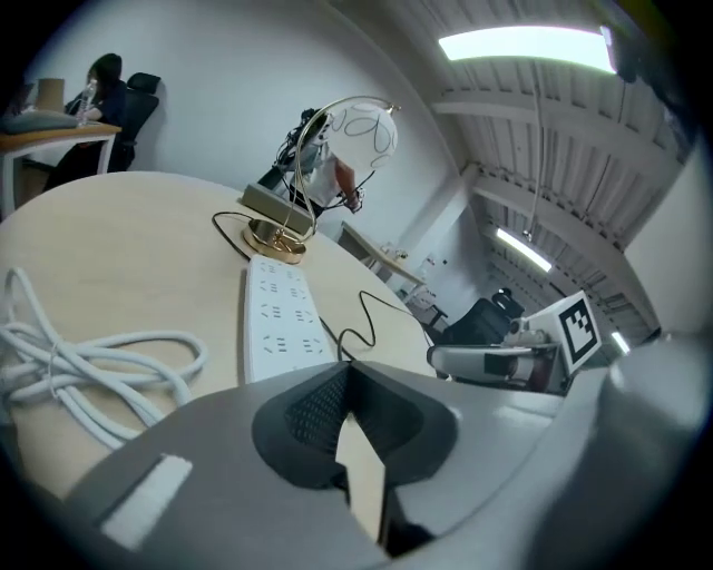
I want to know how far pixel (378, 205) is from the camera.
2.231 metres
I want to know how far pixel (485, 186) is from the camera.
2.373 metres
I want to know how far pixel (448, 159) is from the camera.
2.216 metres
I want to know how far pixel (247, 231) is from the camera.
0.294 metres
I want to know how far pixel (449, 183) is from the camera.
2.561 metres
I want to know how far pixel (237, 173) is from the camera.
1.168 metres
